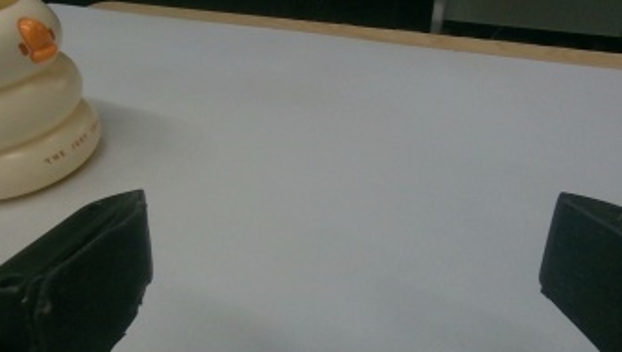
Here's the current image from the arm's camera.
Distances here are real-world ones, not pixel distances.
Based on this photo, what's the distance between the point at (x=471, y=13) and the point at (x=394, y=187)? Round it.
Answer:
Best guess: 168 centimetres.
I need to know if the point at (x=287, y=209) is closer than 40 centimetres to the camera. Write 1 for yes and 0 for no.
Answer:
1
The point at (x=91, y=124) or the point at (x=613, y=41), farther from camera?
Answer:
The point at (x=613, y=41) is the farther one.
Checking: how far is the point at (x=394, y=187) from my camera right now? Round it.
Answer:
I'd say 24 centimetres.
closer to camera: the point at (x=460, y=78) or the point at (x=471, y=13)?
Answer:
Pretty sure it's the point at (x=460, y=78).
